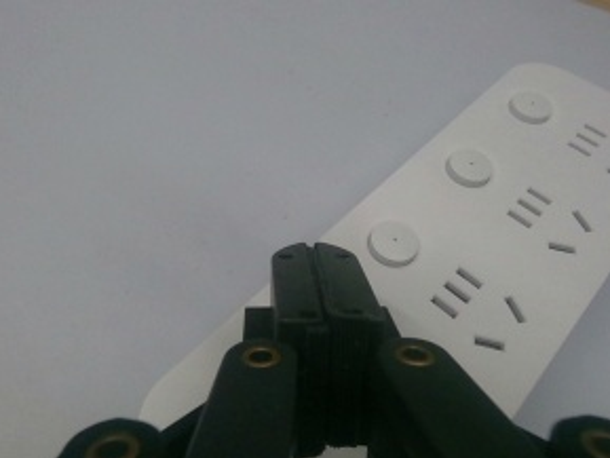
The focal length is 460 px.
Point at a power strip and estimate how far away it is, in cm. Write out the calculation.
Position in the image: (490, 235)
Opposite edges: (426, 144), (602, 280)
Span in pixels = √((602 - 426)² + (280 - 144)²) = 222 px
Actual span ≈ 6.5 cm
Depth = focal length · actual span / span in pixels = 460 · 6.5 / 222 = 13.5 cm
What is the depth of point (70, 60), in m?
0.22
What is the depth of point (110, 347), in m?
0.15
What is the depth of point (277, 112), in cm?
20.5
